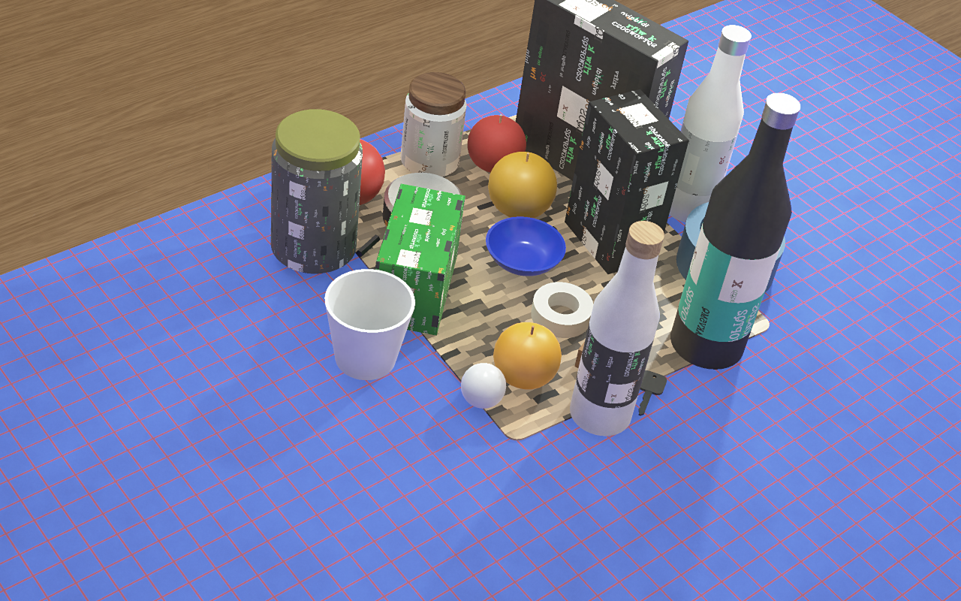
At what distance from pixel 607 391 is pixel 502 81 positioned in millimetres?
2016

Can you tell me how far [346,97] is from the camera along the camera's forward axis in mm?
3125

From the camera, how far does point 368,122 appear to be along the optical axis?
306.9 cm

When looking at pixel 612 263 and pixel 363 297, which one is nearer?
pixel 363 297

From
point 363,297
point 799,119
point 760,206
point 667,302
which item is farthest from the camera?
point 799,119

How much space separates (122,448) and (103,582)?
0.465ft

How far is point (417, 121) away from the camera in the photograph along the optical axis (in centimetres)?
153.2

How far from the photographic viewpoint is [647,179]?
56.24 inches

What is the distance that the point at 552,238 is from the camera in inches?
59.48

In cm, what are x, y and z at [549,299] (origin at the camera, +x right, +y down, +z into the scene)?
(7.0, -0.1, 144.8)

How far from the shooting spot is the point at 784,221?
130.4 cm

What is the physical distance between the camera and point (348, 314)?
1379mm

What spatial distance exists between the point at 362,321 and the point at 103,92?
6.064 feet

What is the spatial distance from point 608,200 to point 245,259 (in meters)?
0.379

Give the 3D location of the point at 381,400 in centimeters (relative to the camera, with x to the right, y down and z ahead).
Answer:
(-9.4, 9.4, 134.9)

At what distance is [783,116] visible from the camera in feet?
4.045

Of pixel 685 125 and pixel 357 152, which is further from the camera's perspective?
pixel 685 125
